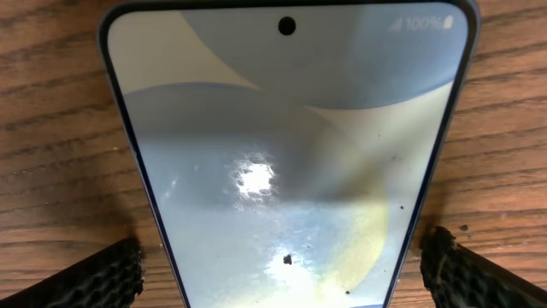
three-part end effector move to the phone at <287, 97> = 0.004 metres to the right, 0.056 metres up, 0.010 metres back
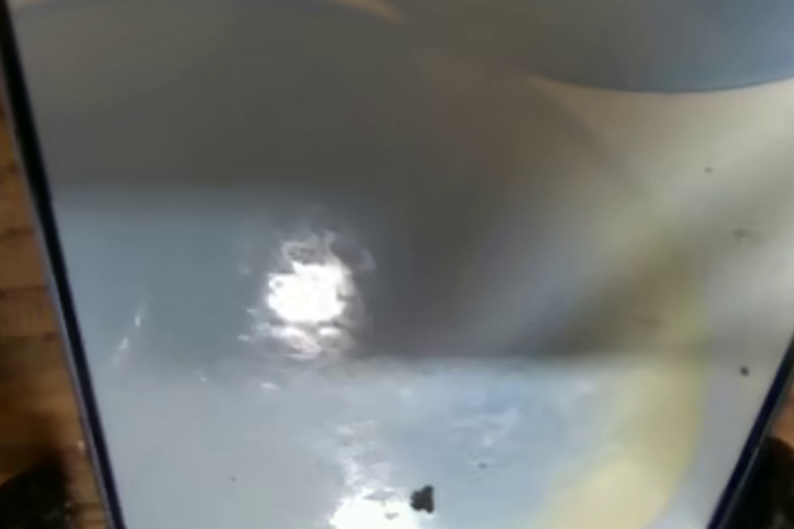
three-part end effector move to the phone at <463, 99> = 0.008 metres to the right, 0.057 metres up, 0.011 metres back
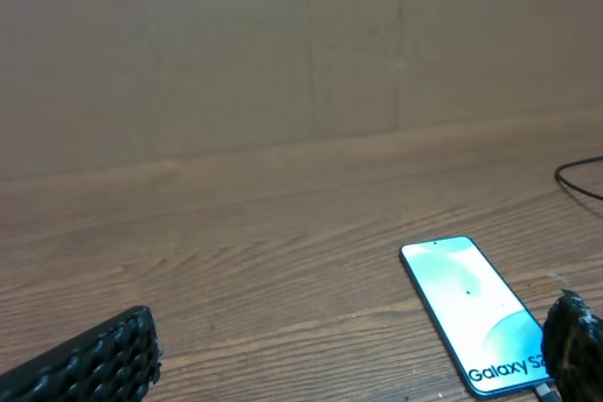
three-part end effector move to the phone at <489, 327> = 0.114 metres to the right, 0.148 metres down, 0.144 metres forward
